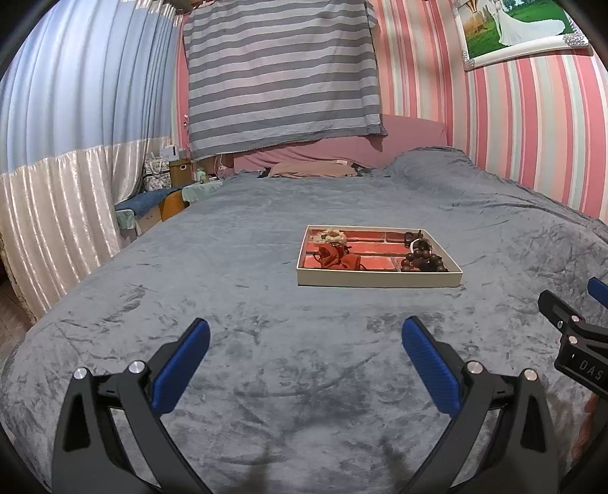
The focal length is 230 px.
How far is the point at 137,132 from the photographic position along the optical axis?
1.480m

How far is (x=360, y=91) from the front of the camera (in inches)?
64.03

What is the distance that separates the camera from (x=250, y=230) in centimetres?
71.1

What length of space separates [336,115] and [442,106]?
1119 mm

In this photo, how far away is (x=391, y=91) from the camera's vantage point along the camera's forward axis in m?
1.718

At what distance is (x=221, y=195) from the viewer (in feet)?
3.943

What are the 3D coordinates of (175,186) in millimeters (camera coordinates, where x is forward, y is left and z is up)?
(1934, 1229, 599)

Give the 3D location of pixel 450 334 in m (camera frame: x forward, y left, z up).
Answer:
(0.289, -0.220, -0.129)

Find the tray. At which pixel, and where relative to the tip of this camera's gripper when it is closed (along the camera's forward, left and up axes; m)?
(377, 279), offset (0.275, -0.132, -0.019)

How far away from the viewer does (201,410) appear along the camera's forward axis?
0.653 feet

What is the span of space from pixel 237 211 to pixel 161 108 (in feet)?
6.450

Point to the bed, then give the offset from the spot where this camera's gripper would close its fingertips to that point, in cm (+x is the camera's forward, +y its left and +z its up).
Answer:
[265, 236], offset (53.4, 11.1, 7.2)

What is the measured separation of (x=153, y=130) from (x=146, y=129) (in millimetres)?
140

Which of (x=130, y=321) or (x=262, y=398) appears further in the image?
(x=130, y=321)

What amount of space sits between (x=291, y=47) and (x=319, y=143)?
95.8 centimetres

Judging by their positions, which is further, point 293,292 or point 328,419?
point 293,292

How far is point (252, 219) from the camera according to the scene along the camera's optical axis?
816mm

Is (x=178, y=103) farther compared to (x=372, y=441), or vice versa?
(x=178, y=103)

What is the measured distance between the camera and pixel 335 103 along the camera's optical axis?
1.698m
